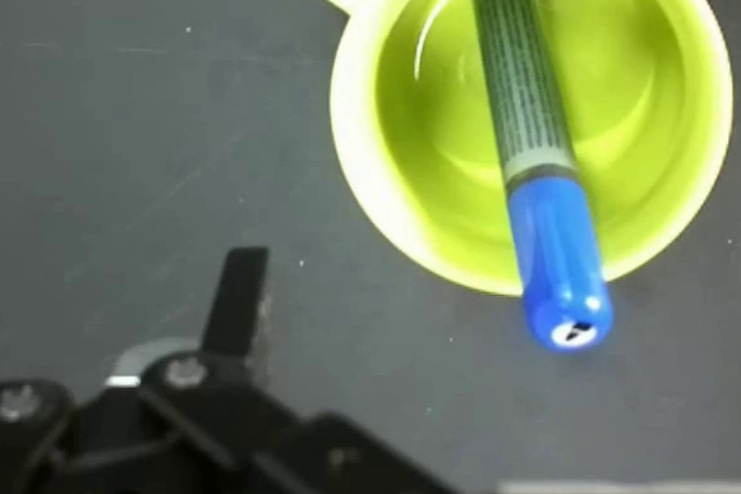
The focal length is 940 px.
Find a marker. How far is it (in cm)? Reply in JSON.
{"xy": [562, 294], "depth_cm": 18.8}
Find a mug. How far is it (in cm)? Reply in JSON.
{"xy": [631, 28], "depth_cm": 27.7}
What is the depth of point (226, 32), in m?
0.31
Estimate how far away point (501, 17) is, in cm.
25.1
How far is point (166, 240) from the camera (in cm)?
33.4
